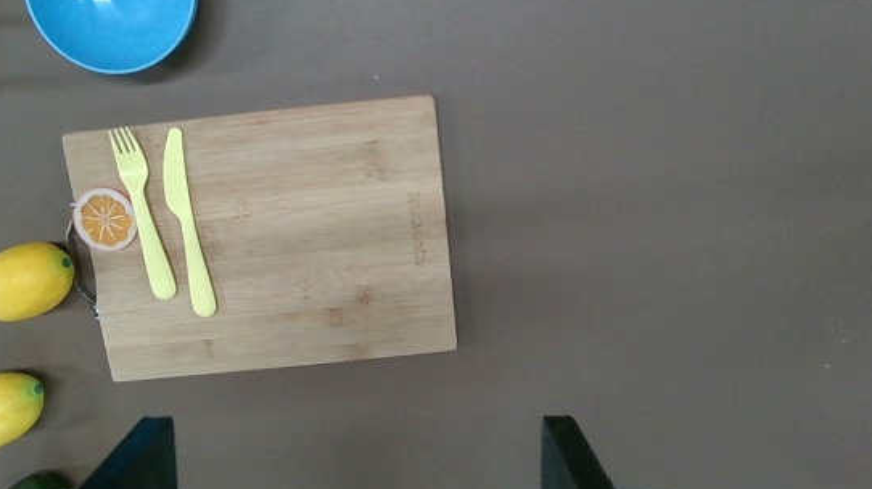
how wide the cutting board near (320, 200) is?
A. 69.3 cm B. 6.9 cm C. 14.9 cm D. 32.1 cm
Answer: D.
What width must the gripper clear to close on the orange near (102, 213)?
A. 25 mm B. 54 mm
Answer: B.
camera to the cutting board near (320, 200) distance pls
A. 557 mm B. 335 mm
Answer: A.
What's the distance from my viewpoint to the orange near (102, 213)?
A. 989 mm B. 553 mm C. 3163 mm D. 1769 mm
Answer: B.
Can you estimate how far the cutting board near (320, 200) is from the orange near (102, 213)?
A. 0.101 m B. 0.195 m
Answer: B.
